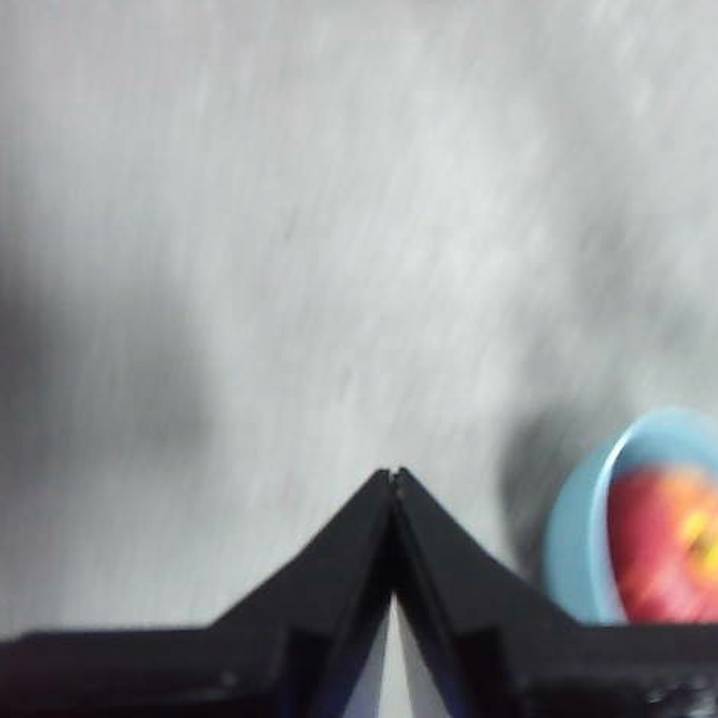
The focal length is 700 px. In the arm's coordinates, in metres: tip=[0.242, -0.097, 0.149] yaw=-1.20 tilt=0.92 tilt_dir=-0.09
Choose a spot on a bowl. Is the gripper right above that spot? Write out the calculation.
Bowl: pixel (668, 434)
Going straight down, the gripper lands at: (180, 596)
Offset right in the image ≈ 0.201 m
Offset up in the image ≈ 0.074 m
Image right, in the arm's axes = (cos(yaw), sin(yaw)) = (cos(-1.20), sin(-1.20)) = (0.362, -0.932)
Image up, in the arm's axes = (-sin(yaw), cos(yaw)) = (0.932, 0.362)
Move = offset right * image right + offset up * image up = 0.201 * (0.362, -0.932) + 0.074 * (0.932, 0.362) = (0.142, -0.161) m
New position = tip + move = (0.242, -0.097) + (0.142, -0.161) = (0.384, -0.258) m
Distance to move = sqrt(0.142^2 + (-0.161)^2) = 0.215 m
Lined up (within 0.02 m)? 0.215 >= 0.02, so no
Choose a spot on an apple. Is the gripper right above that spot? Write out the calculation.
Apple: pixel (684, 548)
Going straight down, the gripper lands at: (180, 596)
Offset right in the image ≈ 0.185 m
Offset up in the image ≈ 0.021 m
Image right, in the arm's axes = (cos(yaw), sin(yaw)) = (cos(-1.20), sin(-1.20)) = (0.362, -0.932)
Image up, in the arm's axes = (-sin(yaw), cos(yaw)) = (0.932, 0.362)
Move = offset right * image right + offset up * image up = 0.185 * (0.362, -0.932) + 0.021 * (0.932, 0.362) = (0.087, -0.165) m
New position = tip + move = (0.242, -0.097) + (0.087, -0.165) = (0.329, -0.262) m
Distance to move = sqrt(0.087^2 + (-0.165)^2) = 0.187 m
Lined up (within 0.02 m)? 0.187 >= 0.02, so no
